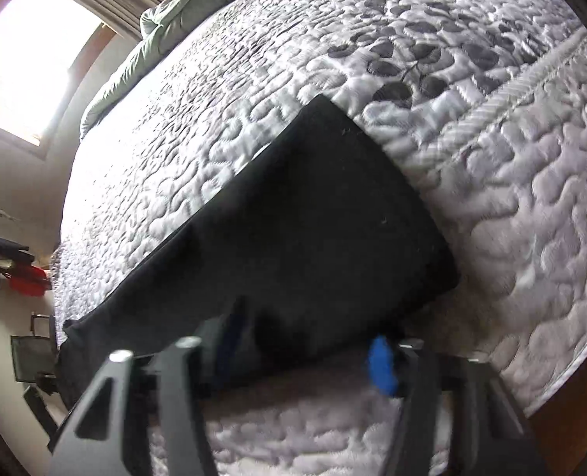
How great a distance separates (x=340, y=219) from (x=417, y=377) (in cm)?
7.2

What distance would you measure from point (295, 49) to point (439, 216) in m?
0.197

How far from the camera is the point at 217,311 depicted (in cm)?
13.3

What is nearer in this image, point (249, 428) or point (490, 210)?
point (490, 210)

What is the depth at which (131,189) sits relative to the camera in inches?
10.93

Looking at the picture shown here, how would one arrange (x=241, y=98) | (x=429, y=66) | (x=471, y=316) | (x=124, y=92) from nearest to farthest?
(x=471, y=316), (x=429, y=66), (x=241, y=98), (x=124, y=92)

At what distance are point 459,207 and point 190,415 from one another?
0.124m

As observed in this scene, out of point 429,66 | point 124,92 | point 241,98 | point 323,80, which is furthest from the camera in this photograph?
point 124,92

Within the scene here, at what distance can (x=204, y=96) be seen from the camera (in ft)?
0.774

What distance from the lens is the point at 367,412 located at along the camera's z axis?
89 mm

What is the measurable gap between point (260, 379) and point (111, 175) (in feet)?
1.655

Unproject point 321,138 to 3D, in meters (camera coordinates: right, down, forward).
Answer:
(0.014, -0.052, 0.116)

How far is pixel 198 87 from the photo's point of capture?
10.18 inches

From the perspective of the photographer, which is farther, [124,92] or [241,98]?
[124,92]

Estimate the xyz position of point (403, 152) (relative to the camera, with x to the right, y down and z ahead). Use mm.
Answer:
(54, -42, 104)

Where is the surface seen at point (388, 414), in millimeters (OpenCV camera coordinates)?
(44, 84, 84)

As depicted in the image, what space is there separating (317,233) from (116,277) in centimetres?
29.4

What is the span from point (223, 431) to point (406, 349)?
0.462 feet

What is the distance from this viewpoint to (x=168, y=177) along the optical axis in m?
0.223

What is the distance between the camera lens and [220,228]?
0.455 ft

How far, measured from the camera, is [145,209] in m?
0.237

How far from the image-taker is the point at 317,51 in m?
0.154

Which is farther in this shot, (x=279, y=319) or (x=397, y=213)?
(x=279, y=319)
